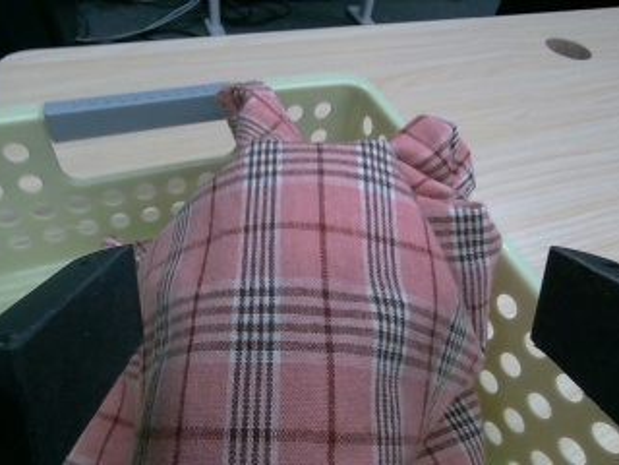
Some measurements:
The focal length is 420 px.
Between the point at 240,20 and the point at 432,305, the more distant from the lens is the point at 240,20.
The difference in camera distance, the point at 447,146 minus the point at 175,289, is 4.8 cm.
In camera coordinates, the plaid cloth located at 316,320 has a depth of 9.5 cm.
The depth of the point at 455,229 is 13.2 cm.
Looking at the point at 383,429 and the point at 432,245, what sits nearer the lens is the point at 383,429.
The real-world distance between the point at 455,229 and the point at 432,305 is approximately 3.3 cm.
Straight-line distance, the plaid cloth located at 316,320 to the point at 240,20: 217.0 cm.
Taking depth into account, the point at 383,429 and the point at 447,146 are 10.3 cm apart.
